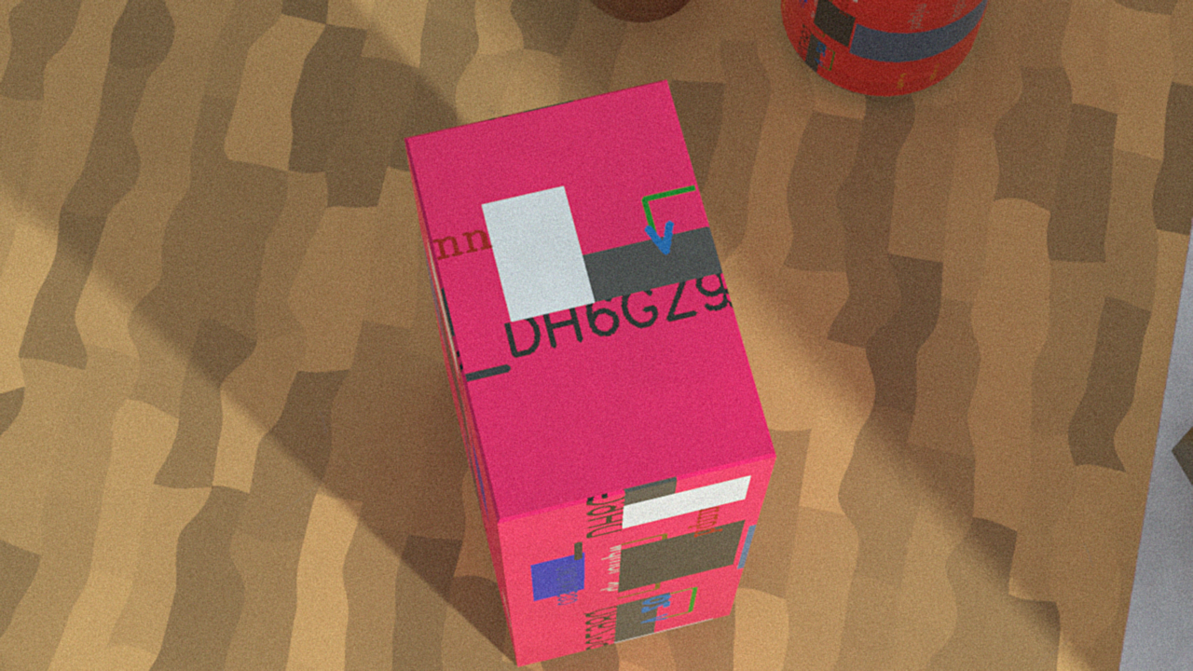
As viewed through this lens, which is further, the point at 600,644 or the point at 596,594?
the point at 600,644

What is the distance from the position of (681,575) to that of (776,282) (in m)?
0.136

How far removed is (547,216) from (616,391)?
0.047 metres

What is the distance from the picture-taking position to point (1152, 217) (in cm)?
69.4

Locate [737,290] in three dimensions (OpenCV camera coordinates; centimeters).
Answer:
(4.5, -1.4, 68.4)

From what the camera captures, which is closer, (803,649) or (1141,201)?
(803,649)

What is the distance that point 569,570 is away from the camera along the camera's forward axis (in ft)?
1.790

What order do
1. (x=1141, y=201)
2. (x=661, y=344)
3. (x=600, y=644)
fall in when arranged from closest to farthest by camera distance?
(x=661, y=344) < (x=600, y=644) < (x=1141, y=201)

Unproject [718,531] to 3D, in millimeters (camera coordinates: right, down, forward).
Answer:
(31, 50, 546)

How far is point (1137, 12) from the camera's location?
28.32 inches

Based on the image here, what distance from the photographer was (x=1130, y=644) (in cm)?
64.4

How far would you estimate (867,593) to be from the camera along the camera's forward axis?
2.137 feet

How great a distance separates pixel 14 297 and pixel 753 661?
0.258 m

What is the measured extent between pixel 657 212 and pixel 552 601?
0.120 metres

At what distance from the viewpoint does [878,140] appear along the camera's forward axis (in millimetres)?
703

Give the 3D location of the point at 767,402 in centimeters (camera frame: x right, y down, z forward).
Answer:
(5.3, 2.1, 67.2)

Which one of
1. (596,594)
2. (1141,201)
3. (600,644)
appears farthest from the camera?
(1141,201)

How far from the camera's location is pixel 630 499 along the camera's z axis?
495 millimetres

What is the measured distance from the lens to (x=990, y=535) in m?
0.658

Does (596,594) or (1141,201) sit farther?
(1141,201)

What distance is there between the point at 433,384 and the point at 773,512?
113 mm

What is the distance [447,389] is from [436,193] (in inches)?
6.58

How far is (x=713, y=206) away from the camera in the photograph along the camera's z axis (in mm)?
694
